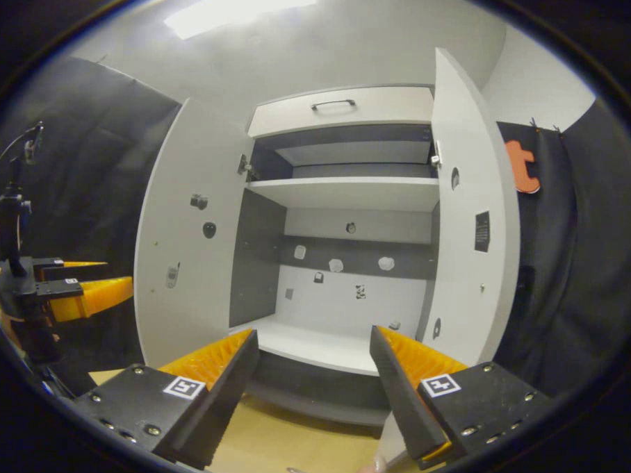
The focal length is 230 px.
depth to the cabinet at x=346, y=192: 50.8 cm
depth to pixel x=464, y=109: 15.8 cm
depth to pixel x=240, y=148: 48.8 cm
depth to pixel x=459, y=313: 19.0 cm
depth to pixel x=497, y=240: 12.8 cm
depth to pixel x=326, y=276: 67.9 cm
